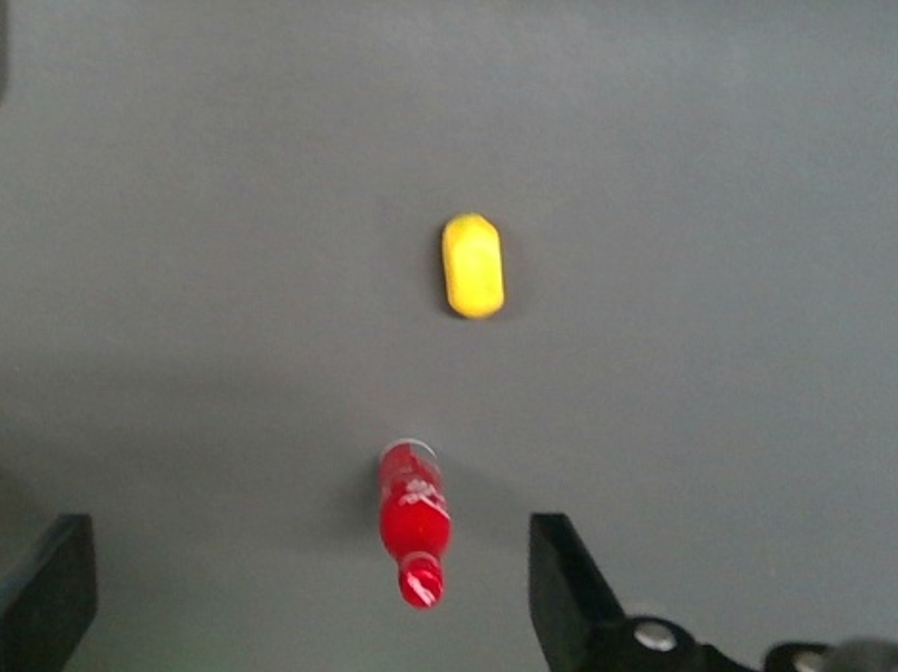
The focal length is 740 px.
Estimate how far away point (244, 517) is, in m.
0.655
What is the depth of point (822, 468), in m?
0.645
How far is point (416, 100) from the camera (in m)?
0.597
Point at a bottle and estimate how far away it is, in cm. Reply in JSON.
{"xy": [414, 523], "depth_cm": 51.2}
